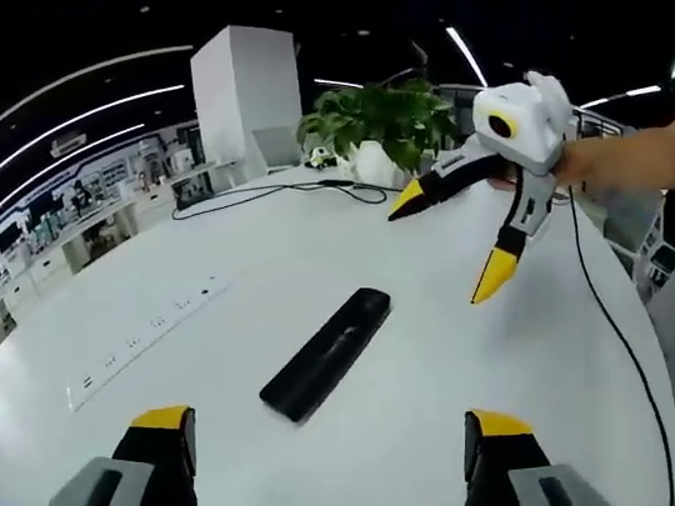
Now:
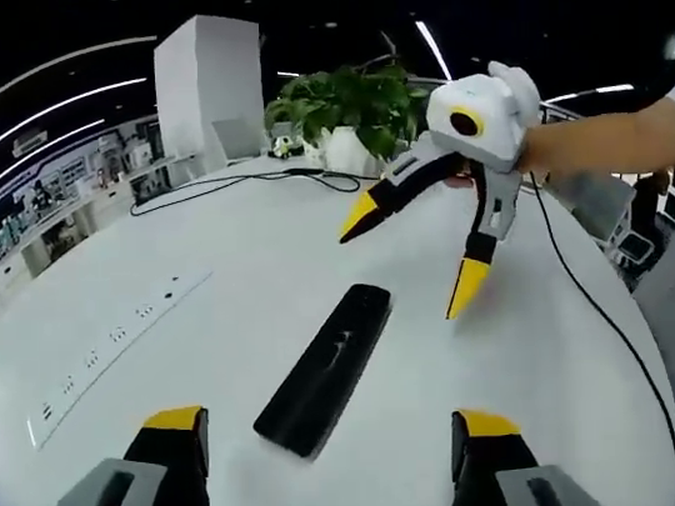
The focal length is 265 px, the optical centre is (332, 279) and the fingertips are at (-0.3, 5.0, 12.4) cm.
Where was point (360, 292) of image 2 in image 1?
[367, 296]
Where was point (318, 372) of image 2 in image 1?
[319, 359]
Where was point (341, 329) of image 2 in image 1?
[345, 325]
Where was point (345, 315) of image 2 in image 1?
[349, 315]
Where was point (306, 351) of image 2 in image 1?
[312, 341]
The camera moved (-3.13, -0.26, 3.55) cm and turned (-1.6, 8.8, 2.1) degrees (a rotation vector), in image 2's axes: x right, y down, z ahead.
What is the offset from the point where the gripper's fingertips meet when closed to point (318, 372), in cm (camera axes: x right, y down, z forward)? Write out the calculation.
In image 1: (319, 359)
Lens distortion: small
Corrected for the turn = (319, 359) rotated by (1.6, -8.8, -2.1) degrees = (281, 354)
Parallax in x = 281 - 318 = -37 px
Pixels from centre = 281 - 332 = -51 px
Depth = (focal length · move right - pixels from centre · move ahead) / parallax = (265 · (-3.13) - (-51) · 3.55) / (-37) = (-829.45 - (-181.05)) / (-37) = -648.4 / (-37) = 17.5 cm
Right of the camera ≈ -1.0 cm
Down from the camera ≈ 6.5 cm
Offset = (right, down, depth) - fingertips = (-1.0, 6.5, 17.5) - (-0.3, 5.0, 12.4) = (-0.7, 1.5, 5.1) cm
Would the fingertips close on that exact spot? no
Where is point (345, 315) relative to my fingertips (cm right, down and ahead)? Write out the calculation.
In image 1: (349, 315)
Lens distortion: small
Corrected for the turn = (349, 315) rotated by (1.6, -8.8, -2.1) degrees = (309, 308)
Parallax in x = 309 - 345 = -36 px
Pixels from centre = 309 - 332 = -23 px
Depth = (focal length · move right - pixels from centre · move ahead) / parallax = (265 · (-3.13) - (-23) · 3.55) / (-36) = (-829.45 - (-81.65)) / (-36) = -747.8 / (-36) = 20.8 cm
Right of the camera = (x - centre x) · depth / focal length = (345 - 332) · 20.8 / 265 = 1.0 cm
Down from the camera = (y - centre y) · depth / focal length = (315 - 279) · 20.8 / 265 = 2.8 cm
Offset = (right, down, depth) - fingertips = (1.0, 2.8, 20.8) - (-0.3, 5.0, 12.4) = (1.3, -2.2, 8.4) cm
Would the fingertips close on that exact spot? no
